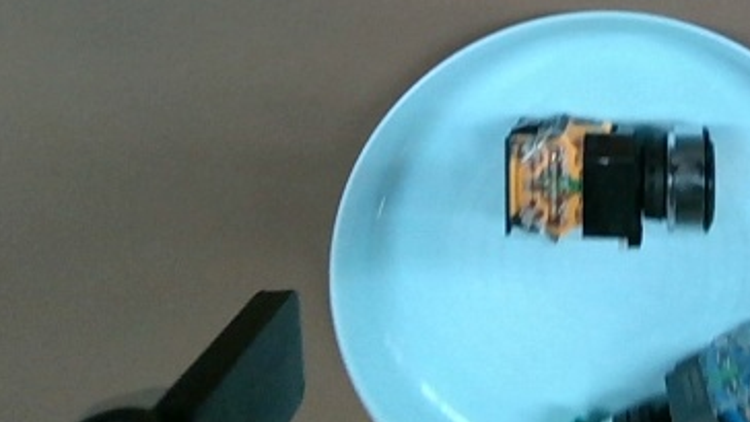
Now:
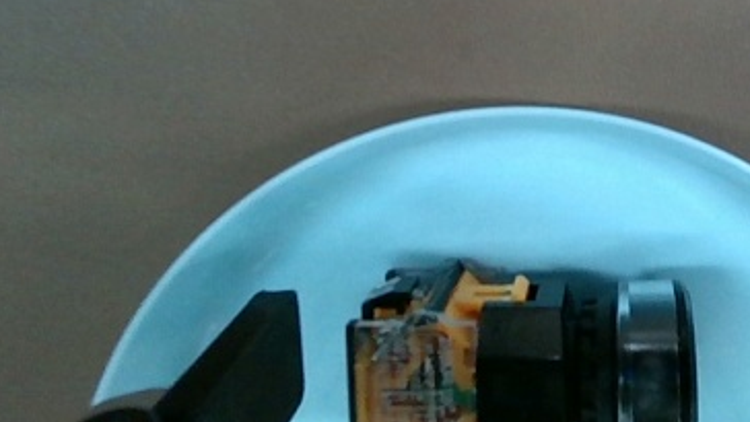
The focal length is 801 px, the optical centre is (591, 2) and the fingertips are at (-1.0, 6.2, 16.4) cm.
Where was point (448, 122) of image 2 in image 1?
[562, 21]
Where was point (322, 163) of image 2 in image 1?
[483, 46]
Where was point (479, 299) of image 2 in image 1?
[582, 129]
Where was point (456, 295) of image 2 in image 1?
[569, 125]
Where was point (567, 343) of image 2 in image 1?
[636, 157]
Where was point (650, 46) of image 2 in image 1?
out of view
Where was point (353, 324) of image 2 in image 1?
[509, 138]
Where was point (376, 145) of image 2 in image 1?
[515, 35]
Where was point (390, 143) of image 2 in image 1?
[525, 34]
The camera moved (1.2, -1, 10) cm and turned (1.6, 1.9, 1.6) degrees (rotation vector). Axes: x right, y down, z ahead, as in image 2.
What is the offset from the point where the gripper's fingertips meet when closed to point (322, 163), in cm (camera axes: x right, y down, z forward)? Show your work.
Same point in image 1: (483, 46)
Lens distortion: small
With the camera's turn undone = (483, 46) rotated by (-1.6, -1.9, -1.6) degrees = (457, 72)
Shift in x = 457 - 322 = 135 px
Pixels from centre = 457 - 591 = -134 px
Depth = (focal length * move right - pixels from centre * move ahead) / shift = (801 * 1.2 - (-134) * 10) / 135 = (961.2 - (-1340)) / 135 = 2301.2 / 135 = 17.0 cm
Right of the camera = (x - centre x) * depth / focal length = (322 - 591) * 17.0 / 801 = -5.7 cm
Down from the camera = (y - centre y) * depth / focal length = (163 - 2) * 17.0 / 801 = 3.4 cm
Offset = (right, down, depth) - fingertips = (-5.7, 3.4, 17.0) - (-1.0, 6.2, 16.4) = (-4.7, -2.8, 0.6) cm
Is that point where the fingertips would close? no
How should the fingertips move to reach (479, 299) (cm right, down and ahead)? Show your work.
Same point in image 1: (582, 129)
Lens distortion: small
With the camera's turn undone = (582, 129) rotated by (-1.6, -1.9, -1.6) degrees = (559, 153)
Shift in y = 153 - 299 = -146 px
Pixels from centre = 153 - 2 = 151 px
Depth = (focal length * move down - pixels from centre * move ahead) / shift = (801 * (-1) - 151 * 10) / (-146) = (-801 - 1510) / (-146) = -2311 / (-146) = 15.8 cm
Right of the camera = (x - centre x) * depth / focal length = (479 - 591) * 15.8 / 801 = -2.2 cm
Down from the camera = (y - centre y) * depth / focal length = (299 - 2) * 15.8 / 801 = 5.9 cm
Offset = (right, down, depth) - fingertips = (-2.2, 5.9, 15.8) - (-1.0, 6.2, 16.4) = (-1.2, -0.3, -0.6) cm
Is that point where the fingertips would close? yes
